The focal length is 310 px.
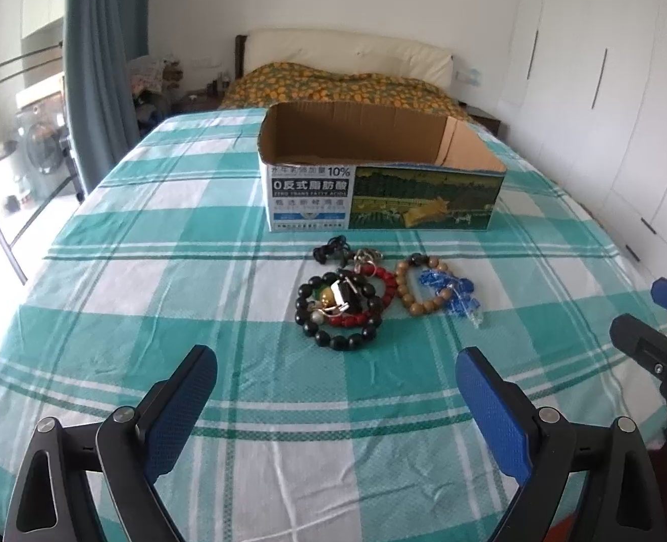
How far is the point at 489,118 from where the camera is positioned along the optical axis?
2226mm

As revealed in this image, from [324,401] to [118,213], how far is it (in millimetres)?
359

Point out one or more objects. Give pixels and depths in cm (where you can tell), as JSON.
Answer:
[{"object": "red bead bracelet", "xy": [388, 285]}, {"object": "tan wooden bead bracelet", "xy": [417, 306]}, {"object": "black cord", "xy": [332, 249]}, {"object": "black bead bracelet", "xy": [338, 333]}, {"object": "open cardboard box", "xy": [378, 191], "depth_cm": 31.3}, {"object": "orange patterned quilt", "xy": [338, 90], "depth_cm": 187.7}]

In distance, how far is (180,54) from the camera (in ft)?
6.11

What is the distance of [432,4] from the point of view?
1.76m

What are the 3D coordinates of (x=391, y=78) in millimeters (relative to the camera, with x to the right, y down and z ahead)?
(437, -1444, 1999)

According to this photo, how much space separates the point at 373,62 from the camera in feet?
6.51

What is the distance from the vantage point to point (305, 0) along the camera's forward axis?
1709 millimetres

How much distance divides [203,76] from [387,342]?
2676 mm

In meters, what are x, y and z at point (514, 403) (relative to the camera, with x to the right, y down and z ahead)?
(0.052, 0.039, 0.073)

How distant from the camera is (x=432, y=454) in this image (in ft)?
0.57

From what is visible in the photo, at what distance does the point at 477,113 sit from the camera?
7.382ft

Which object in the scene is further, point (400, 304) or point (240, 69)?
point (240, 69)

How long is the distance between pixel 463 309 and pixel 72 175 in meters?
2.11

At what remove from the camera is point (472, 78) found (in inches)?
88.12

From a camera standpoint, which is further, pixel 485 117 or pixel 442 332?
pixel 485 117

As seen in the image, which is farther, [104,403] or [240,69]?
[240,69]

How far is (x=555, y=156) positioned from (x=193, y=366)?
103.31 inches
